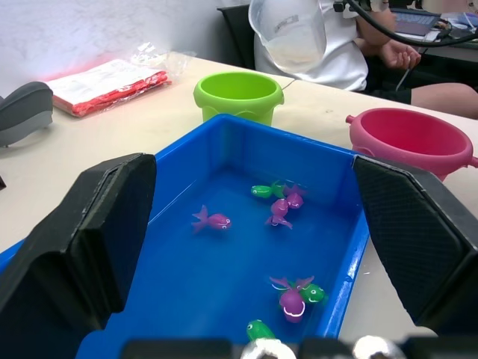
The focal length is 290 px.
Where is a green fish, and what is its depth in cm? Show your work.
Position in the image: (258, 330)
Edge pixels: (246, 331), (269, 328)
Span in pixels = √((269 − 246)² + (331 − 328)²) = 23 px
Actual span ≈ 1.6 cm
Distance = focal length × actual span ÷ span in pixels = 290 × 1.6 ÷ 23 = 20.2 cm
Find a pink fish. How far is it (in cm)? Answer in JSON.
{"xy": [218, 221], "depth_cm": 28.8}
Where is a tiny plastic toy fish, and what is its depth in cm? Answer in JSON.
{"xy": [279, 209], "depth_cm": 29.4}
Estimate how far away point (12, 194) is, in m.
0.347
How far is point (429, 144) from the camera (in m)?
0.343
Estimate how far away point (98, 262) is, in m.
0.061
